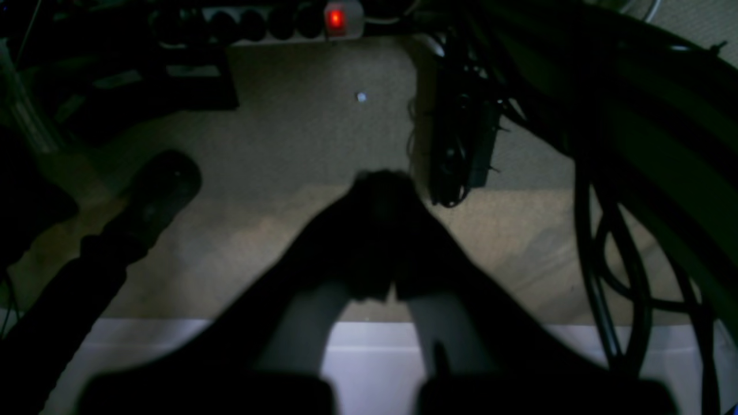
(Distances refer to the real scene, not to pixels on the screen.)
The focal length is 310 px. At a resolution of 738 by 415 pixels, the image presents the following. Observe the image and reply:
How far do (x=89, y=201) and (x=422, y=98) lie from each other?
2.771ft

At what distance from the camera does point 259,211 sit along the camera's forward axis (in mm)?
776

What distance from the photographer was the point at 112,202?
0.774 m

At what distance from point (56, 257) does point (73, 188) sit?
12.51 inches

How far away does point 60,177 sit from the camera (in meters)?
0.729

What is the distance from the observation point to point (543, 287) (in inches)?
37.88

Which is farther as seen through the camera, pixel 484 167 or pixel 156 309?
pixel 156 309

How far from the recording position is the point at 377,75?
560 millimetres

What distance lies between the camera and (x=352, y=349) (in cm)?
107.2

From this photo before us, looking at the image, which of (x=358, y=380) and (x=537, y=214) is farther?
(x=358, y=380)

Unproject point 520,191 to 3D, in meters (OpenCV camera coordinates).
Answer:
(0.346, -0.046, 0.747)

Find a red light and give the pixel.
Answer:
(334, 20)

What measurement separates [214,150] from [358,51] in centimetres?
37.7

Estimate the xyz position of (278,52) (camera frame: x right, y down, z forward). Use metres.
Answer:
(-0.168, -0.276, 0.542)

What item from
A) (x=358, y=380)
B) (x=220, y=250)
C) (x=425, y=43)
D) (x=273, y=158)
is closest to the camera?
(x=425, y=43)

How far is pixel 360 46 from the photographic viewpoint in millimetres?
531

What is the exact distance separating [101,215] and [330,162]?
0.636 meters

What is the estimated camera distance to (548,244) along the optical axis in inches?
33.53
